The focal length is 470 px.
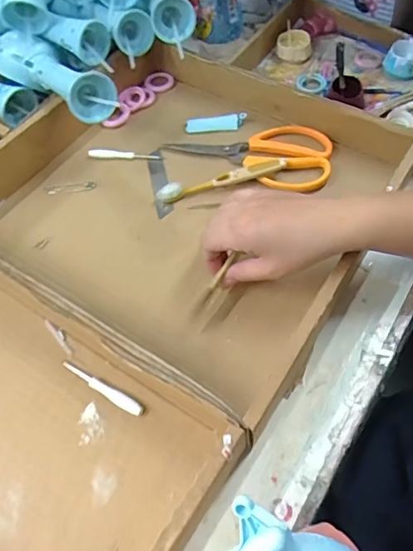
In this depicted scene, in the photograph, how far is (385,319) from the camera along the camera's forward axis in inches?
16.29

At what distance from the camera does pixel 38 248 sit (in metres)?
0.491

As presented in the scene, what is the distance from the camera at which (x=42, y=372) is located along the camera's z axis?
0.419 metres

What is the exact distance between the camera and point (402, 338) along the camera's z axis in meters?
0.411

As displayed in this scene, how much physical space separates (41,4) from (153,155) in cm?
20.1

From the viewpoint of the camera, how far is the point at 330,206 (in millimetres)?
370

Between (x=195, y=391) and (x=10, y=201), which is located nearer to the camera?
(x=195, y=391)

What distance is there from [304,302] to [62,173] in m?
0.305

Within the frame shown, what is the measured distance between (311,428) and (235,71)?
39.3 cm

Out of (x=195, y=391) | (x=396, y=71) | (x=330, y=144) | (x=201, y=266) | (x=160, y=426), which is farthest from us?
(x=396, y=71)

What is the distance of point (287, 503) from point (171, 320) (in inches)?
6.91

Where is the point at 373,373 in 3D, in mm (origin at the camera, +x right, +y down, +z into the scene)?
(142, 83, 397)

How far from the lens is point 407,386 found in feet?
3.639

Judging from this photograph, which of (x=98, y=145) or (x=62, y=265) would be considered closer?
(x=62, y=265)

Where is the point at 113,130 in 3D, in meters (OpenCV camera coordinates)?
(-0.110, -0.174, 0.570)

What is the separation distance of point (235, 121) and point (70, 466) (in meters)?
0.392

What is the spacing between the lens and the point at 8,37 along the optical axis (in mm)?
556

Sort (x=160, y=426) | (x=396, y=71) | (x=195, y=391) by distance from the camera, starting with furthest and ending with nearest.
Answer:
(x=396, y=71), (x=160, y=426), (x=195, y=391)

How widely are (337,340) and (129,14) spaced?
424 millimetres

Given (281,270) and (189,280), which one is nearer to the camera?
(281,270)

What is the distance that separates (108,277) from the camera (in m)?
0.469

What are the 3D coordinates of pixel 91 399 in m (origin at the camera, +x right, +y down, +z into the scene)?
(-0.093, 0.101, 0.403)

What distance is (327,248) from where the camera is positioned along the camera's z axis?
362mm
